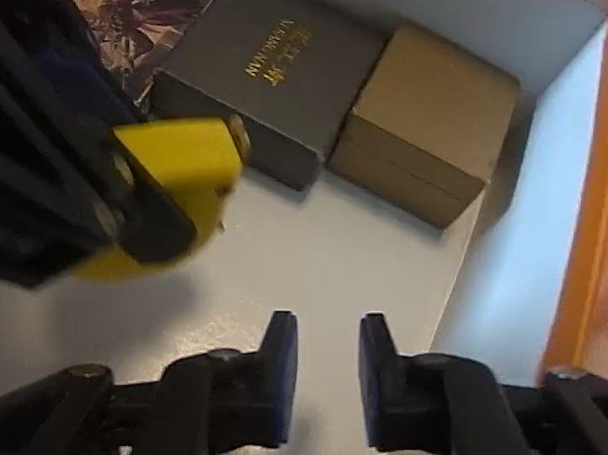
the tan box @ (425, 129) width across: 0.059 m
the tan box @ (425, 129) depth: 0.240 m
